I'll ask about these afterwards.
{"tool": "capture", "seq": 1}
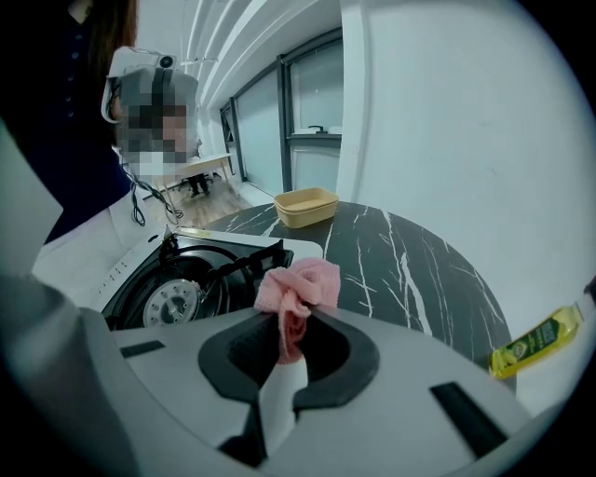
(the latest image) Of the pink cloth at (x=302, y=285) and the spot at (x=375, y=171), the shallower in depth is the pink cloth at (x=302, y=285).
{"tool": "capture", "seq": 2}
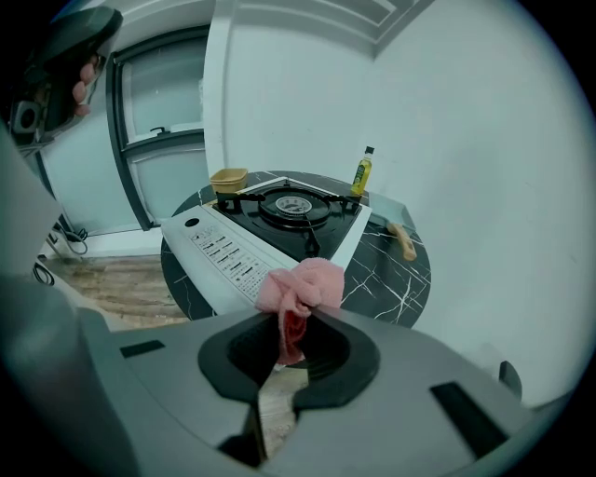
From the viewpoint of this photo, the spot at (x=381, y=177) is 0.78 m away.
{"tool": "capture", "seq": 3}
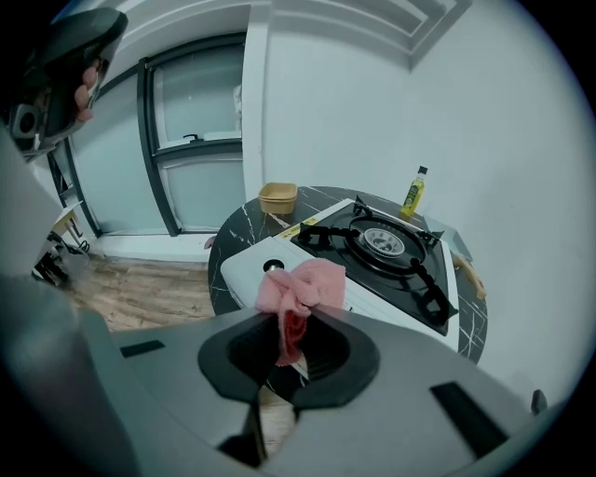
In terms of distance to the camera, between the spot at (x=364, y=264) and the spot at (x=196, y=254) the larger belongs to the spot at (x=196, y=254).
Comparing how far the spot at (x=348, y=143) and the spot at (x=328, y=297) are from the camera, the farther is the spot at (x=348, y=143).
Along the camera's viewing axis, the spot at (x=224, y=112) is 0.79 m out.
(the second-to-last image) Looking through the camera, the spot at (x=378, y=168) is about 0.79 m away.
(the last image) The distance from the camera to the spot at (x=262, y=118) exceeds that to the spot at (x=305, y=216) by 0.21 m.
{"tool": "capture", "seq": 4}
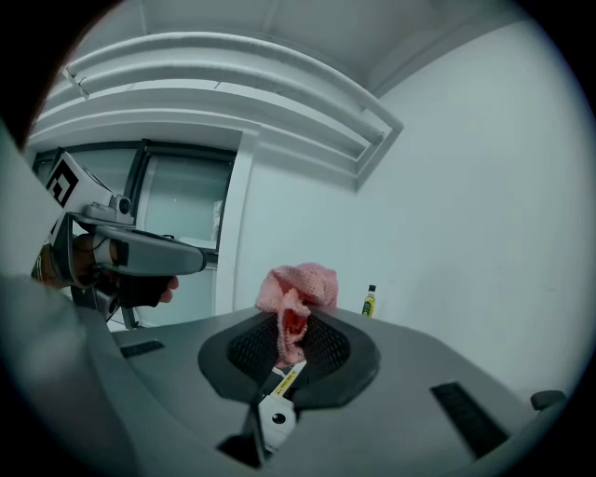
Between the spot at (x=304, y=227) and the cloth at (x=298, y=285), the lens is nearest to the cloth at (x=298, y=285).
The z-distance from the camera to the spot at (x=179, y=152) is 0.87 m.
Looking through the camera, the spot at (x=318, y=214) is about 1.09 m away.
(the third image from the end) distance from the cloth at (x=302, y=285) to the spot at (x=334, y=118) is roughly 1.11 m
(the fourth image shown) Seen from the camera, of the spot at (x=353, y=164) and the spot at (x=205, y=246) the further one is the spot at (x=353, y=164).
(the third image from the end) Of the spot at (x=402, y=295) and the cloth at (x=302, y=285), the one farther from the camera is the spot at (x=402, y=295).
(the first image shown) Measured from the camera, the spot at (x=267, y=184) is 2.21 m away.
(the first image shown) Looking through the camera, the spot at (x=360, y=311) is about 0.18 m away.
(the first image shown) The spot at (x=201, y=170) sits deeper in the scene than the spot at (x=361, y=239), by 1.88 m.
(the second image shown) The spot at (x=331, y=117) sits 0.77 m from the camera.
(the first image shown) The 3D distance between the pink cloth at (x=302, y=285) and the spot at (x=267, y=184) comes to 2.33 m.
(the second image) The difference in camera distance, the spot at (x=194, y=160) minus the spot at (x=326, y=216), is 0.71 m.
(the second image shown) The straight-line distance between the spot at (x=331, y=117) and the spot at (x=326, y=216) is 0.95 m.
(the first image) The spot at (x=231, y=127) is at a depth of 2.47 m.
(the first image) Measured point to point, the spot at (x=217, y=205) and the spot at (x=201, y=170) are 0.77 m apart.
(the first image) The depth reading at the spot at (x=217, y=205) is 2.29 m.
